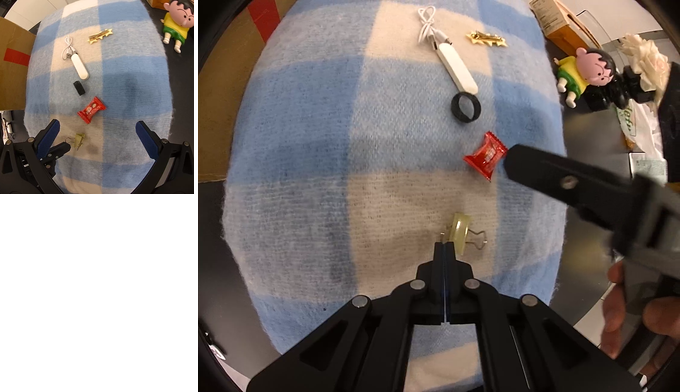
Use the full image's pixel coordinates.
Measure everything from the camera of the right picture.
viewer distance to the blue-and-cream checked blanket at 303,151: 11cm.
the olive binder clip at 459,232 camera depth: 15cm.
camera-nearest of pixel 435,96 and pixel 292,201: Pixel 292,201.
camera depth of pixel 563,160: 6cm.
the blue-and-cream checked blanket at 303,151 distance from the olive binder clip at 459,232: 14cm.
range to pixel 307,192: 11cm.
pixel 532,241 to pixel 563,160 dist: 16cm.
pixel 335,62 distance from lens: 10cm.
